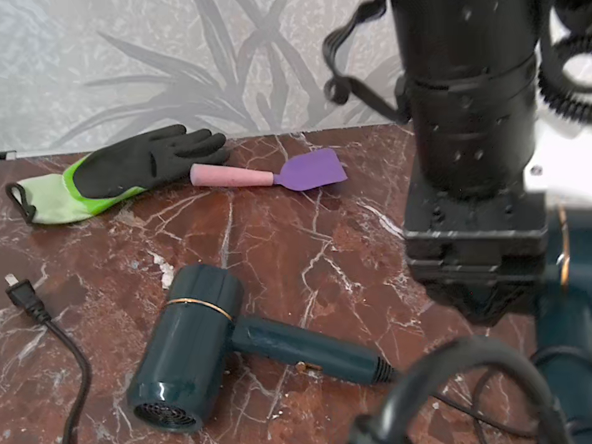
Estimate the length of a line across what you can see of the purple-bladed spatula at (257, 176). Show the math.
True span ≈ 19.7 cm
Edge pixels: (192, 184), (341, 166)
Apparent span = √((341 - 192)² + (184 - 166)²) = 150 px
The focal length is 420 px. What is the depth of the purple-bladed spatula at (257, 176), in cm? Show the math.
Distance = focal length · true span / apparent span = 420 · 19.7 / 150 = 55.2 cm
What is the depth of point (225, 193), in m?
0.54
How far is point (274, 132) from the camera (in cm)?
74.4
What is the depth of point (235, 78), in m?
0.66
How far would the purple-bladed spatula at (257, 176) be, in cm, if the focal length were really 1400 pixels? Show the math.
Distance = focal length · true span / apparent span = 1400 · 19.7 / 150 = 183.9 cm
